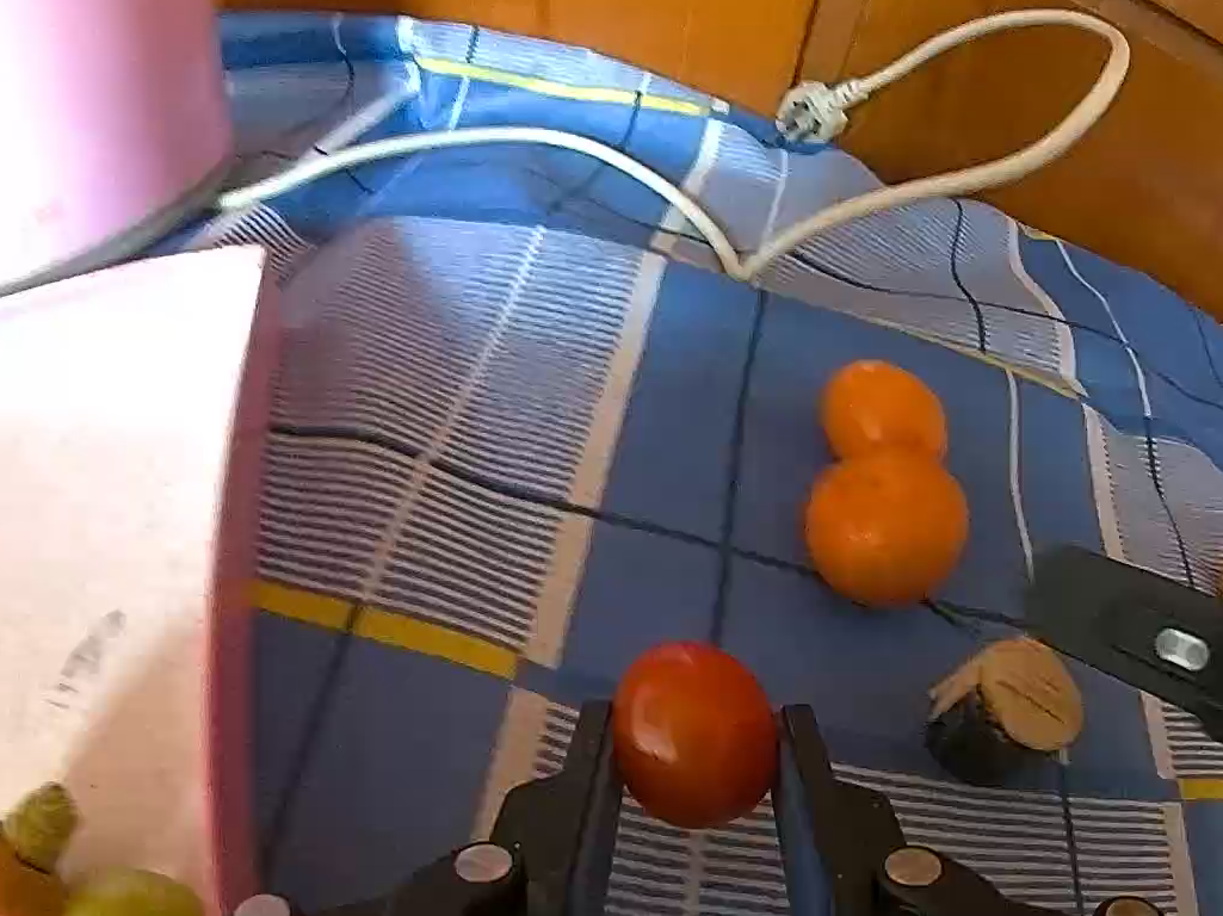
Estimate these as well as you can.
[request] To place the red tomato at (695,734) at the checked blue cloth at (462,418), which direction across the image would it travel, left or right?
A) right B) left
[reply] B
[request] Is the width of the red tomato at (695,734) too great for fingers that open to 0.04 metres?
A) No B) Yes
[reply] A
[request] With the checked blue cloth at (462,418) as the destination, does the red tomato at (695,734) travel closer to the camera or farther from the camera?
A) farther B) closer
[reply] A
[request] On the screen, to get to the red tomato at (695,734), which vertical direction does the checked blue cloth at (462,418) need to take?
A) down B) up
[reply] A
